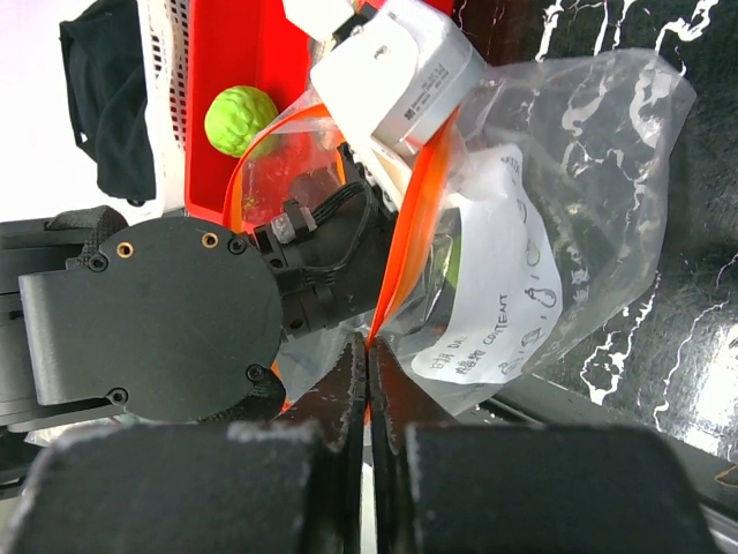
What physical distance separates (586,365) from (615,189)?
0.382 feet

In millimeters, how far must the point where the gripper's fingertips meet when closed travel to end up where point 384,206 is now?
63

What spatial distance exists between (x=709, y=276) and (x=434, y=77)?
0.211 metres

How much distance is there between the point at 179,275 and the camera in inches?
5.22

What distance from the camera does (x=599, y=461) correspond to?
0.105 ft

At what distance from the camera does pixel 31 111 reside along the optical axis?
0.659 m

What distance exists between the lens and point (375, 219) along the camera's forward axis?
0.191m

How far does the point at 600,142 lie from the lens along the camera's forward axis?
278 mm

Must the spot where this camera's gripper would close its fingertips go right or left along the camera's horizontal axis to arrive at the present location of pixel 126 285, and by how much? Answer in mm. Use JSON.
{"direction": "left", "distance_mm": 69}

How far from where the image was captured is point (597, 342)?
29.7 centimetres

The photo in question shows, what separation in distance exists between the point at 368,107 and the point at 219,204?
39.9 centimetres

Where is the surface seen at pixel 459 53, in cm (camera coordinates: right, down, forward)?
(2.8, -7.3, 14.4)

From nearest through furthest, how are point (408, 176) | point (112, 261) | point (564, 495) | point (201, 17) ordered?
point (564, 495) → point (112, 261) → point (408, 176) → point (201, 17)

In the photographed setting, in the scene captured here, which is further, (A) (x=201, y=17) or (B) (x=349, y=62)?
(A) (x=201, y=17)

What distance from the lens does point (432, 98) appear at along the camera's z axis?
0.478 feet

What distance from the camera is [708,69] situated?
0.795ft

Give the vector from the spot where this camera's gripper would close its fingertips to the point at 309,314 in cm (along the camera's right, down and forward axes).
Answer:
(-2.5, -0.6, 4.3)

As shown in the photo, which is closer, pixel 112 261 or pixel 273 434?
pixel 273 434

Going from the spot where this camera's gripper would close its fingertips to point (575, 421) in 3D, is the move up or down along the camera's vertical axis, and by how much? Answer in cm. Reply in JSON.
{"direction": "down", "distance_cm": 7.9}

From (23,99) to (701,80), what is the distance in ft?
2.665

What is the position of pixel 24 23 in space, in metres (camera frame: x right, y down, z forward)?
(-0.487, -0.360, 0.625)

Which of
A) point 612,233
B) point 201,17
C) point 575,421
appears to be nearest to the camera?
point 612,233

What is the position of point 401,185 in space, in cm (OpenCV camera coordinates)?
(1.0, -3.4, 15.7)

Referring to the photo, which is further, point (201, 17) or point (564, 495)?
point (201, 17)

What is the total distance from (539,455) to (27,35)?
85.7cm

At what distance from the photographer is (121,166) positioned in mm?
552
